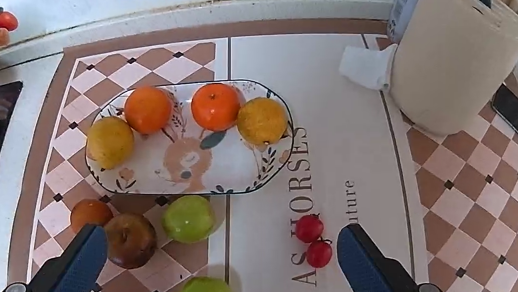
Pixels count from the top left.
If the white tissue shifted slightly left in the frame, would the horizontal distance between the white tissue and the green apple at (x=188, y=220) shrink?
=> yes
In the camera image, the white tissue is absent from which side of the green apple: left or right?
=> left
